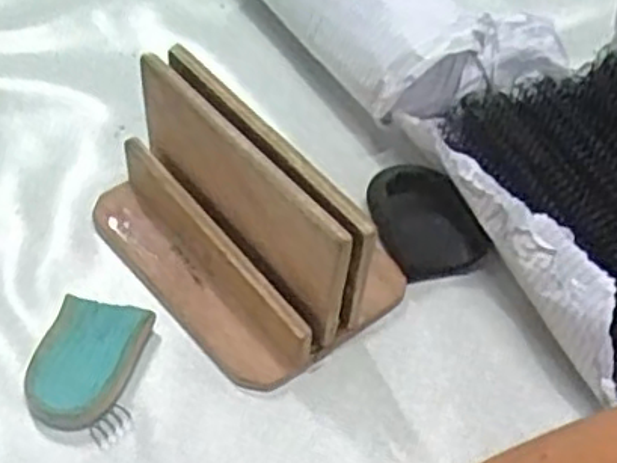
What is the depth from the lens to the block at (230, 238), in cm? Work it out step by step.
Edge pixels: (140, 56), (379, 319)
Real size parallel to the image plane ~ 23.4 cm
Apparent size = sqrt((379 - 140)**2 + (319 - 56)**2) = 355 px
Focal length ~ 850 px
Depth = focal length * real size / apparent size = 850 * 23.4 / 355 = 56.0 cm
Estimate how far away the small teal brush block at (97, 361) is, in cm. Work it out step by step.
Edge pixels: (103, 302), (66, 433)
Real size parallel to the image plane ~ 8.7 cm
Apparent size = sqrt((103 - 66)**2 + (433 - 302)**2) = 136 px
Depth = focal length * real size / apparent size = 850 * 8.7 / 136 = 54.4 cm
